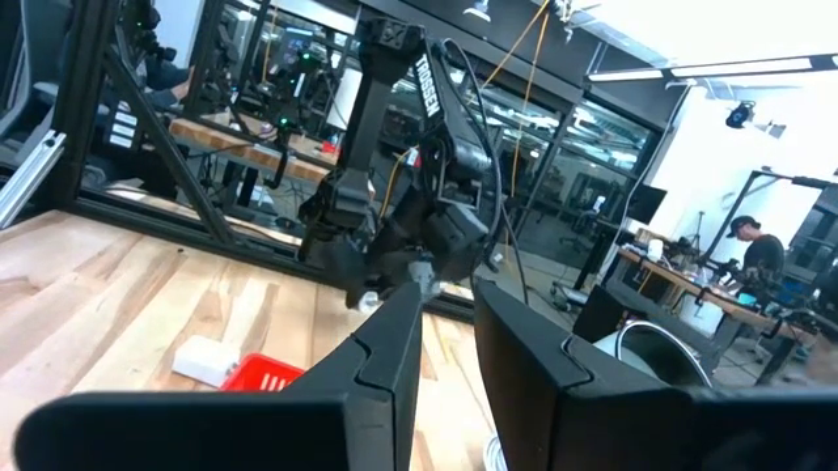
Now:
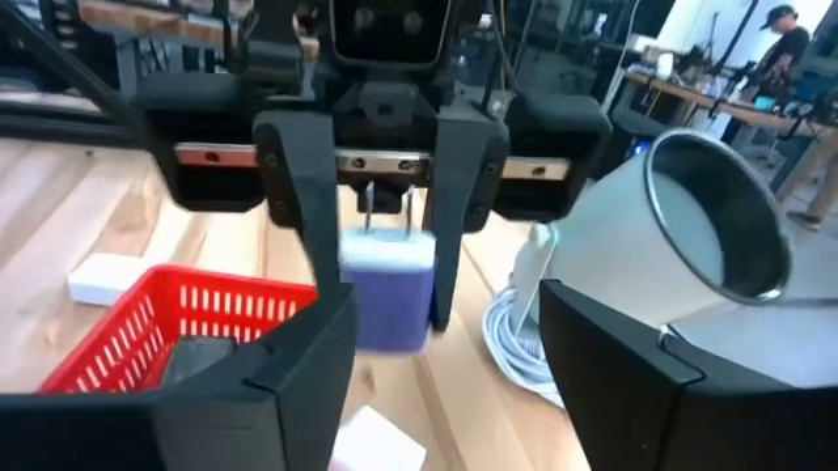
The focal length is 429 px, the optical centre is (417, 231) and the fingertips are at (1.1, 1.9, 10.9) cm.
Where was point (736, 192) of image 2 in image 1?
[684, 372]
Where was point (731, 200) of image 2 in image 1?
[681, 379]
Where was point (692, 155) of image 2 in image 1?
[653, 340]
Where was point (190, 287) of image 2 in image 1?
[271, 373]
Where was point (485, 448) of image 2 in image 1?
out of view
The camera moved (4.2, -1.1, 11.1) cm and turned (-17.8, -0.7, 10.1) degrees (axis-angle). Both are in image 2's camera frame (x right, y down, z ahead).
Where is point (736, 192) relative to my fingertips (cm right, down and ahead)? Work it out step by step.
Same point in image 1: (684, 372)
Lens distortion: small
Without the rotation = (684, 372) rotated by (17.8, 0.7, -10.1) degrees = (690, 188)
Disparity in x = 690 - 736 = -46 px
Pixels from centre = 690 - 417 = 273 px
Depth = (focal length * move right - pixels from centre * move ahead) / disparity = (429 * 4.2 - 273 * 11.1) / (-46) = (1801.8 - 3030.3) / (-46) = -1228.5 / (-46) = 26.7 cm
Right of the camera: about 20.2 cm
Down from the camera: about -2.4 cm
Offset = (right, down, depth) - fingertips = (20.2, -2.4, 26.7) - (1.1, 1.9, 10.9) = (19.1, -4.3, 15.8) cm
Is that point where the fingertips would close? no
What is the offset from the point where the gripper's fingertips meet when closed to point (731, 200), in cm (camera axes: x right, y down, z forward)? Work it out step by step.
Same point in image 1: (681, 379)
Lens distortion: small
Without the rotation = (681, 379) rotated by (17.8, 0.7, -10.1) degrees = (687, 195)
Disparity in x = 687 - 731 = -44 px
Pixels from centre = 687 - 417 = 270 px
Depth = (focal length * move right - pixels from centre * move ahead) / disparity = (429 * 4.2 - 270 * 11.1) / (-44) = (1801.8 - 2997) / (-44) = -1195.2 / (-44) = 27.2 cm
Right of the camera: about 20.2 cm
Down from the camera: about -2.0 cm
Offset = (right, down, depth) - fingertips = (20.2, -2.0, 27.2) - (1.1, 1.9, 10.9) = (19.1, -3.9, 16.3) cm
Is that point where the fingertips would close? no
